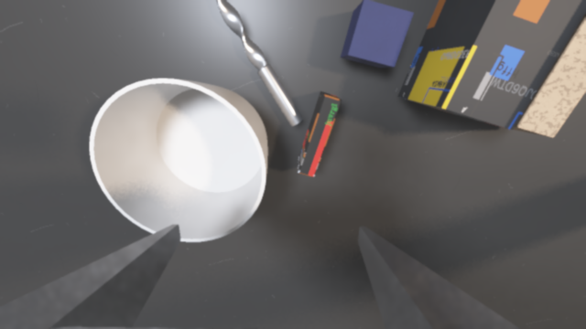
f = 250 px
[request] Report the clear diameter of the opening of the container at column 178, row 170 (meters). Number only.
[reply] 0.092
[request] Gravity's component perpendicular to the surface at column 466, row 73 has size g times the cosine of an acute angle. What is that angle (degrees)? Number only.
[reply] 0
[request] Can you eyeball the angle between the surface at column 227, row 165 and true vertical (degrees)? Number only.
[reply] 90
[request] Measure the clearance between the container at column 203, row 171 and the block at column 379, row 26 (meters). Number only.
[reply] 0.066
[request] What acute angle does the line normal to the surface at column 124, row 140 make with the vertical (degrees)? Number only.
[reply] 84
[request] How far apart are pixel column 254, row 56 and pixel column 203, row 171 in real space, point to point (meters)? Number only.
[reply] 0.094
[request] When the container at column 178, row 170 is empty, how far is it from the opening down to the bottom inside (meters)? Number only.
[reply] 0.053
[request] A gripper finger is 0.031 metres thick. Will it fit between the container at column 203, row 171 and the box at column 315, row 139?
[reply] nope
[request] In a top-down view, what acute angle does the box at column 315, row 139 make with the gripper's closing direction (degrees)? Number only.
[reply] 74
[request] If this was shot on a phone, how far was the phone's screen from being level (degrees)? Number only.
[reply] 21
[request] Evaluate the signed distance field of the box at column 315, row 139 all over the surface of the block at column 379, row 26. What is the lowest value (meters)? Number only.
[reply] 0.025
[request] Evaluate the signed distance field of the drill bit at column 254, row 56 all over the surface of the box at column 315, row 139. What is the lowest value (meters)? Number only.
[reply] 0.006
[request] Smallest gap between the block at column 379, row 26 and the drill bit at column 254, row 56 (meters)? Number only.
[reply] 0.042
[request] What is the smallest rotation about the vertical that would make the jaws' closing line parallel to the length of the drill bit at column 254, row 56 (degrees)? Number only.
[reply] 57
